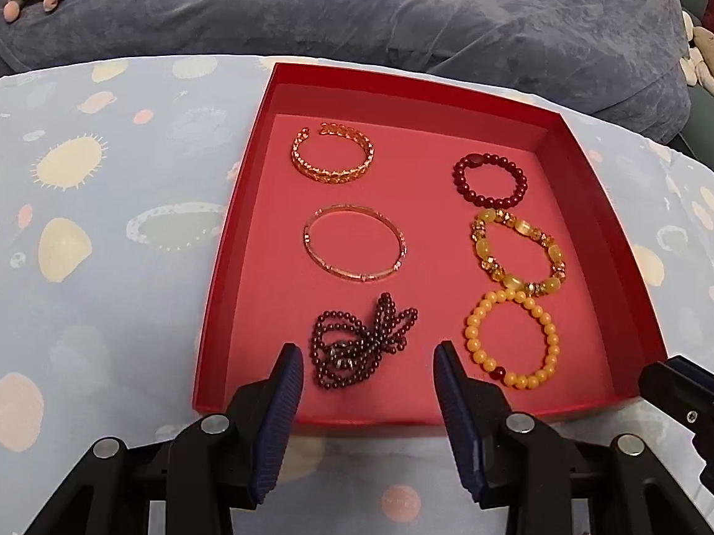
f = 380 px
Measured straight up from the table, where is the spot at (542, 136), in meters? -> 0.023
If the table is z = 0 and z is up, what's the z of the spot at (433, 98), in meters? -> 0.035
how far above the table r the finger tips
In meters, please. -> 0.060
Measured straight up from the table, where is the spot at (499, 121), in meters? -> 0.026
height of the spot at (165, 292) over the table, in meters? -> 0.000
